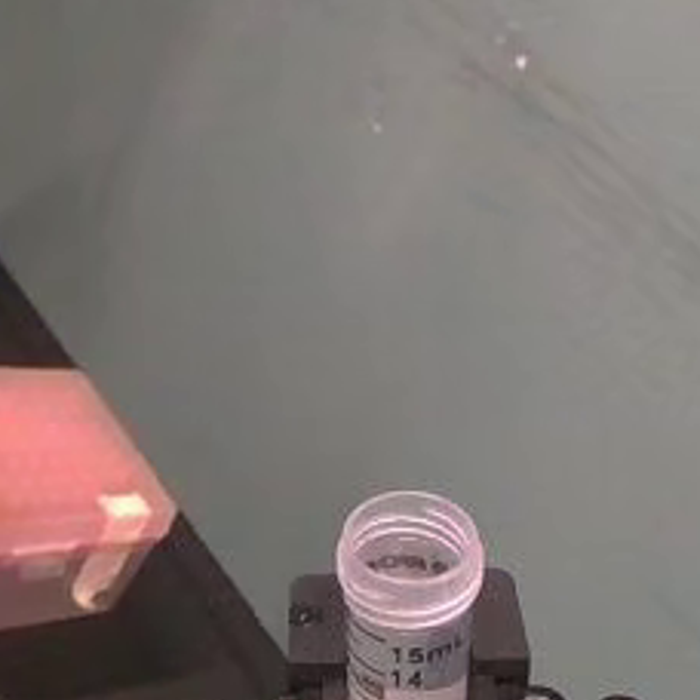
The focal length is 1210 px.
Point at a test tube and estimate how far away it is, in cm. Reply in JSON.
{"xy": [409, 544], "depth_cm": 14.6}
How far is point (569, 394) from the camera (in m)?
0.813
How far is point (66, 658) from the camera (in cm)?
42.7
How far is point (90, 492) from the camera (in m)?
0.425
